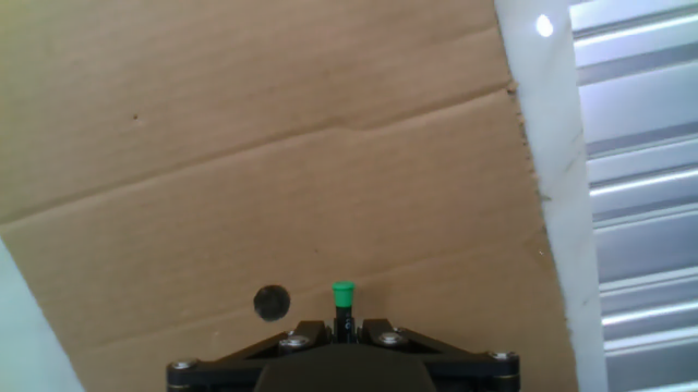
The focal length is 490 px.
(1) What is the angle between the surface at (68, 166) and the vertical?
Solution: About 89°
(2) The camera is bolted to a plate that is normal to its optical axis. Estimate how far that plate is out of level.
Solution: About 17°
